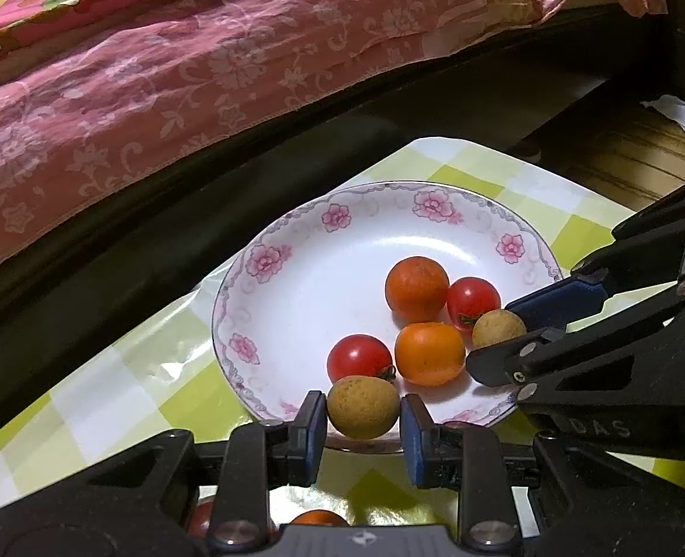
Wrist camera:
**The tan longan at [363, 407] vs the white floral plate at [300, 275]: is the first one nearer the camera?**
Yes.

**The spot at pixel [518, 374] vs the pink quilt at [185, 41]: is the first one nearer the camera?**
Yes.

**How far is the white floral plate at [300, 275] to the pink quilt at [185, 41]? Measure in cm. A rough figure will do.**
About 18 centimetres.

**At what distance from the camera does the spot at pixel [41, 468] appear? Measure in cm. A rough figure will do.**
About 19 centimetres.

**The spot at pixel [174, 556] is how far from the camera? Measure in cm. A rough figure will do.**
About 5 centimetres.

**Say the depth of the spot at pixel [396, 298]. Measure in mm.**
About 221 millimetres.

